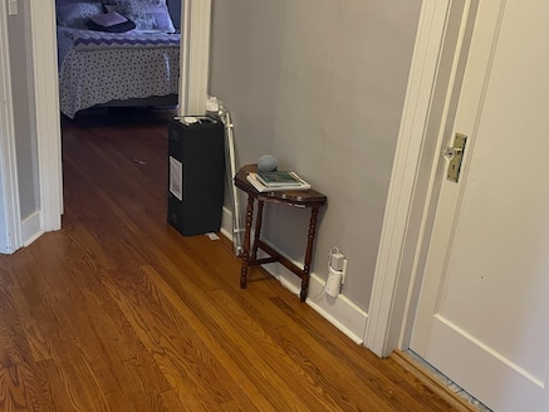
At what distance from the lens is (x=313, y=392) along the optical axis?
206 cm

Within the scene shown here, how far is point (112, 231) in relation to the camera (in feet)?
10.5

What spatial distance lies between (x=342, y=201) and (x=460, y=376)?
0.80 meters

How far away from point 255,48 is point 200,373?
5.20 feet

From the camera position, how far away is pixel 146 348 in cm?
220

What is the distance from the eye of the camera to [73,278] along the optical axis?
267 centimetres

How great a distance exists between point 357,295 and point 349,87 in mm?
827

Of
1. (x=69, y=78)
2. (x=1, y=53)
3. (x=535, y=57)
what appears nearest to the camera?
(x=535, y=57)

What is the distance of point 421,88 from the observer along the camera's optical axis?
199 centimetres

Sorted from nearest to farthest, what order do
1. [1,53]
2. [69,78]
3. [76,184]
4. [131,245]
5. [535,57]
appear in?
[535,57]
[1,53]
[131,245]
[76,184]
[69,78]

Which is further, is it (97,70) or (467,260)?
(97,70)

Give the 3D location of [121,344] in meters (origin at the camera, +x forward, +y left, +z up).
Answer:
(2.21, 0.58, -0.53)

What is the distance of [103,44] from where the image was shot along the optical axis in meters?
5.14

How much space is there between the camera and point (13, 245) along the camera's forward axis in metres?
2.84

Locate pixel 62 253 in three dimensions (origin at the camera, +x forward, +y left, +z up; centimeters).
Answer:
(290, 106, -24)

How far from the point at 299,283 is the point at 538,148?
1.27 m

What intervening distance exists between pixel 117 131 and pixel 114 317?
10.3 ft

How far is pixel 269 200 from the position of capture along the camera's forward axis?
248 cm

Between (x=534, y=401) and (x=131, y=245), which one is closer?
(x=534, y=401)

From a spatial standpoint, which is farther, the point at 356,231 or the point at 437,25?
the point at 356,231

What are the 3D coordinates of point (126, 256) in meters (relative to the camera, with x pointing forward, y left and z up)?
(2.93, 0.74, -0.26)

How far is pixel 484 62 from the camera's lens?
1893 mm

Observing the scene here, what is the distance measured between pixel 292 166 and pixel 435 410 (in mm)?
1219
